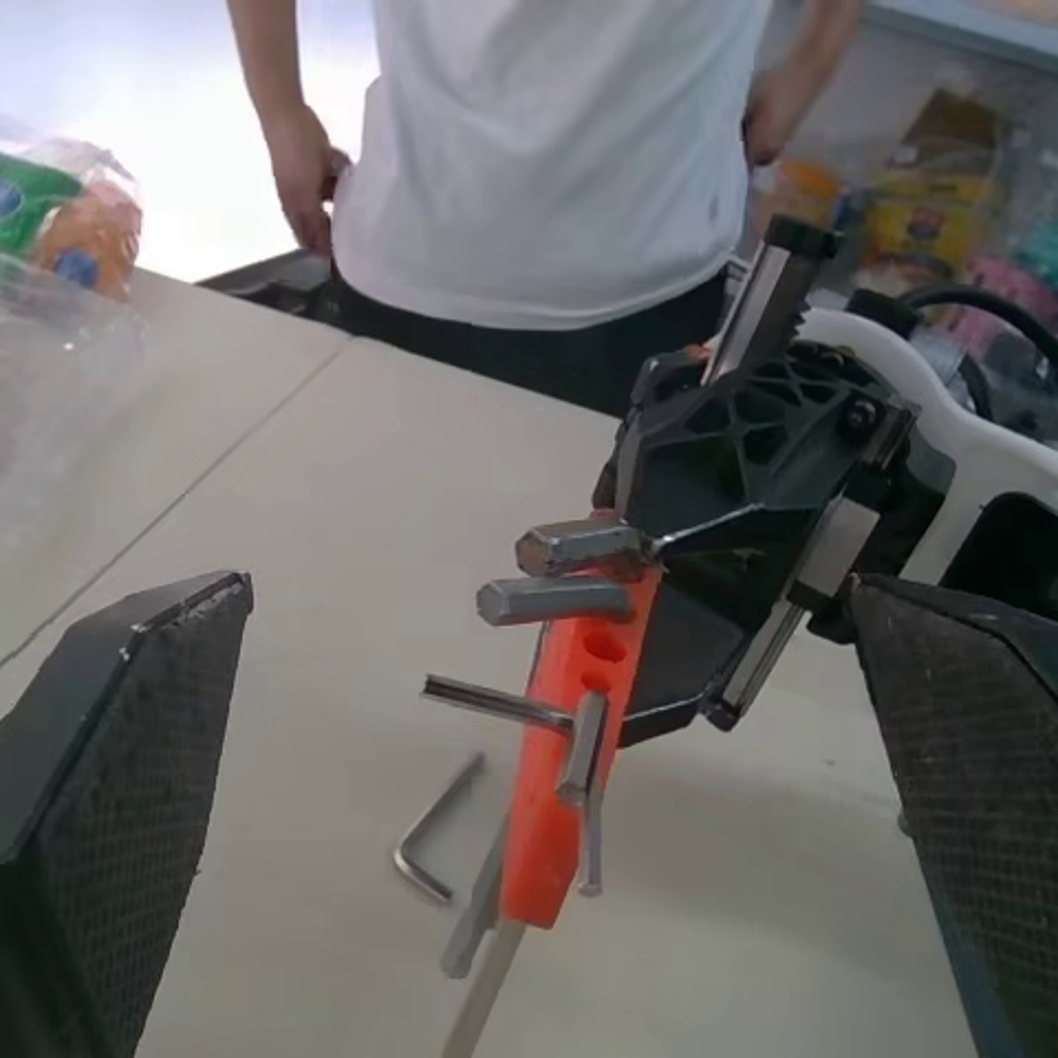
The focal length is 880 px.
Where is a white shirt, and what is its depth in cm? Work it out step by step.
Pixel: (547, 181)
Edge pixels: (358, 165), (743, 165)
Span in the image = 743 − 358 = 385 px
Actual span ≈ 33.8 cm
Depth = focal length × actual span ÷ span in the image = 880 × 33.8 ÷ 385 = 77.3 cm
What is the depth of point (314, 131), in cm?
79.6
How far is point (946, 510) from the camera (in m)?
0.168
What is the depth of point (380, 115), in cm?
73.3
